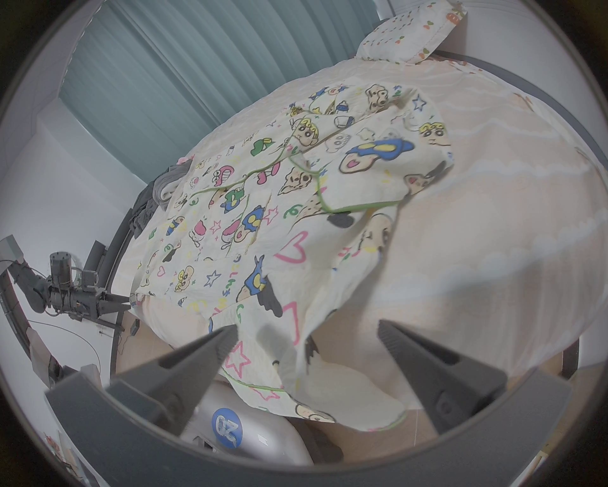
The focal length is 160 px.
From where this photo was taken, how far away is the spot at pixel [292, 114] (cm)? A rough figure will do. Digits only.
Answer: 30
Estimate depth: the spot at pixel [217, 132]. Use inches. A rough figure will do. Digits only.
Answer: 37
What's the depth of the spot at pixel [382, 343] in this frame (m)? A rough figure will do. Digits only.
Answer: 0.08
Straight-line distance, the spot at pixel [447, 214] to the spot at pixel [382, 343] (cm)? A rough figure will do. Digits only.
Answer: 10
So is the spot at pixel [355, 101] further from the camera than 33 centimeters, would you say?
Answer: nope
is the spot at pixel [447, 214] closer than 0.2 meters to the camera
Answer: yep
